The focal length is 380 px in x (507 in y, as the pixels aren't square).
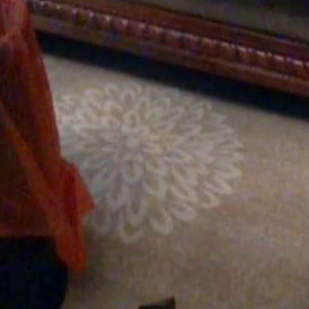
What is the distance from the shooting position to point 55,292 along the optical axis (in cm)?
50.3

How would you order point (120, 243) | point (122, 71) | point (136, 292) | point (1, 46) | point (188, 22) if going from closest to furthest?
point (1, 46) → point (136, 292) → point (120, 243) → point (188, 22) → point (122, 71)

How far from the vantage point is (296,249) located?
1.848 feet

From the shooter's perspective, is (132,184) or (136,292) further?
(132,184)

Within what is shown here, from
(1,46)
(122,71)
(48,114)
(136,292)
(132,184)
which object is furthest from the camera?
(122,71)

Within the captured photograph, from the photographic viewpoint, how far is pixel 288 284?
1.683 ft

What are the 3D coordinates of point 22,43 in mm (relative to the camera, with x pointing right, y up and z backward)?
(-119, 77, -398)

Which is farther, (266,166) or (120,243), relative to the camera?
(266,166)

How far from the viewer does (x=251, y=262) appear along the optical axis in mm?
550

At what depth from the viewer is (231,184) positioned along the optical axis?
690 mm

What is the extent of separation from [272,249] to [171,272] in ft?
0.527

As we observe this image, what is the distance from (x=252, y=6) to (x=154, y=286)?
1.556 ft

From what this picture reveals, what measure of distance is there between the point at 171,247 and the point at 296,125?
0.417 m

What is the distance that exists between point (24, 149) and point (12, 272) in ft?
0.352

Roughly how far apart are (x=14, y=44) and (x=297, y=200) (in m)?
0.482

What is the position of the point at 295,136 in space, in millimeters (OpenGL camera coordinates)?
(312, 32, -797)

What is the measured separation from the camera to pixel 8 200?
41.1 cm

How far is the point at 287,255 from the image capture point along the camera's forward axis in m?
0.554

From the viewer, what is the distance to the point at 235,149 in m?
0.770

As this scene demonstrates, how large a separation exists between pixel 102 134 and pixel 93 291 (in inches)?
13.11

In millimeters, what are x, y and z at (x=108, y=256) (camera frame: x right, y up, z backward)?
(-64, -113, -583)

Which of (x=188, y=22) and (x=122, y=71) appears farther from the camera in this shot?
(x=122, y=71)

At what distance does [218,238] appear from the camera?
59.1cm
